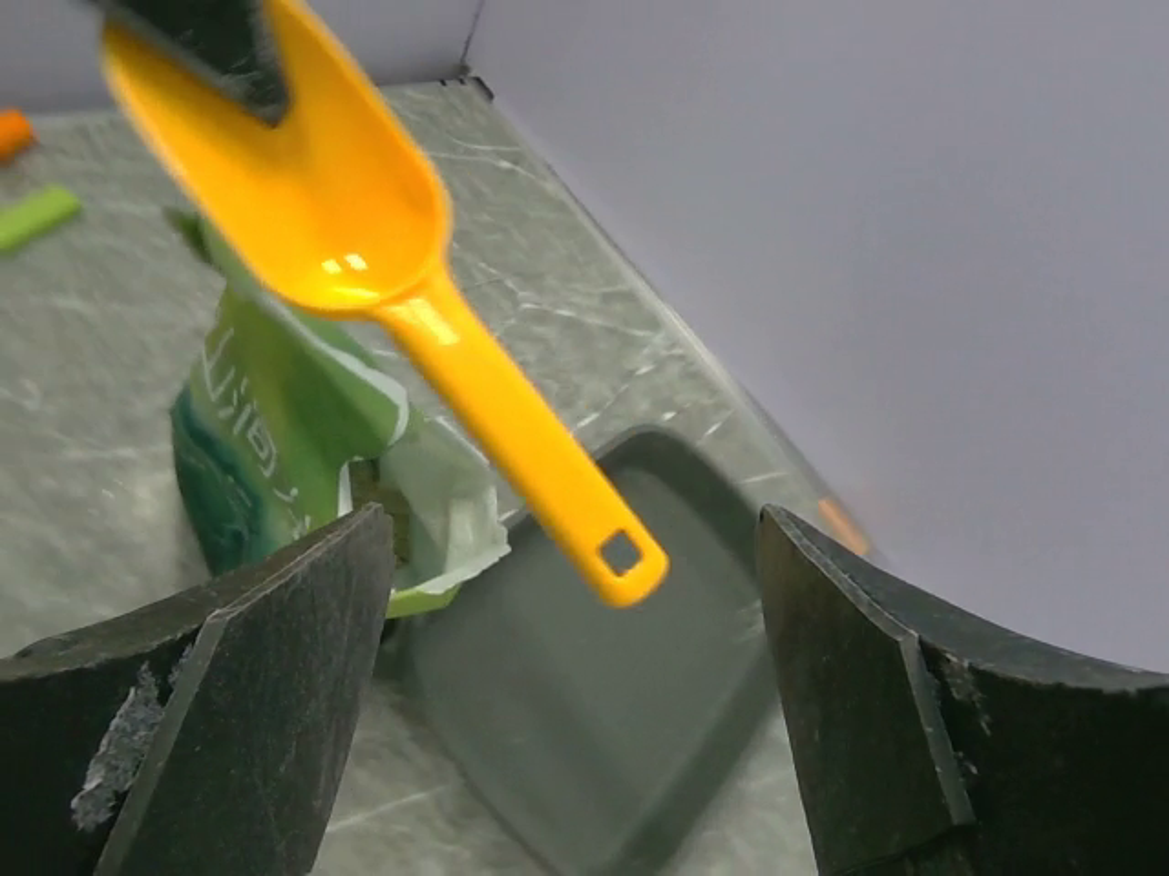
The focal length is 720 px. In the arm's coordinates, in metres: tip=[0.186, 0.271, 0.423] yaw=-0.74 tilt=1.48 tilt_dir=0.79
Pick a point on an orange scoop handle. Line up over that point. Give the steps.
Orange scoop handle: pixel (435, 329)
Spot straight below the gripper: (314, 786)
Gap right in the picture ~ -0.030 m, after correcting for the viewing angle (in raw pixels, the point is right of the landing spot)
Gap up in the picture ~ 0.067 m
Picture right, in the arm's axes = (cos(yaw), sin(yaw)) = (cos(-0.74), sin(-0.74)) = (0.738, -0.674)
Picture up, in the arm's axes = (-sin(yaw), cos(yaw)) = (0.674, 0.738)
Move = gap right * picture right + gap up * picture up = -0.030 * (0.738, -0.674) + 0.067 * (0.674, 0.738) = (0.023, 0.070) m
New position = tip + move = (0.186, 0.271) + (0.023, 0.070) = (0.209, 0.341) m
Length of the move = sqrt(0.023**2 + 0.070**2) = 0.074 m
Lined up before the move (within 0.02 m)? 0.074 >= 0.02, so no
